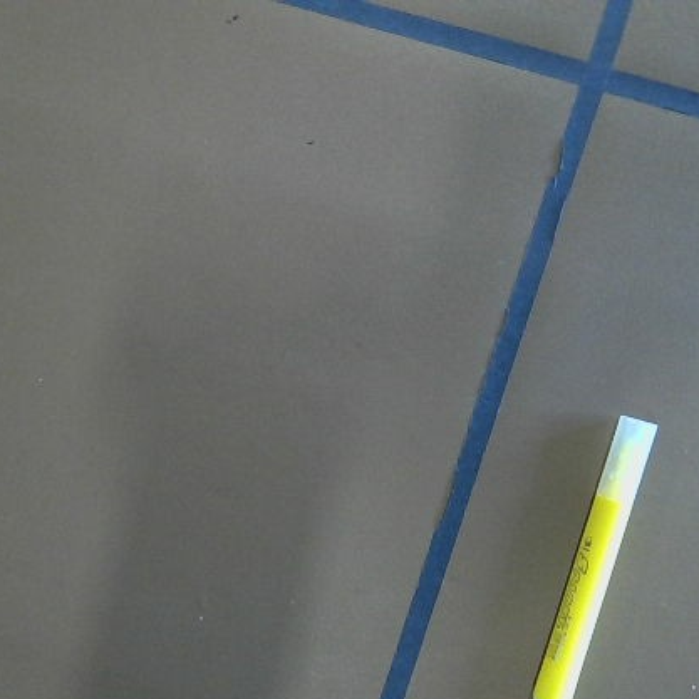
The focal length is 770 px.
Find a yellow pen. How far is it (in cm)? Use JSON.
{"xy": [585, 589], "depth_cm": 32.8}
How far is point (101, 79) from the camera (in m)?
0.350
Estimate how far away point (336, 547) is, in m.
0.346
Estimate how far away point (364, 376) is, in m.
0.343
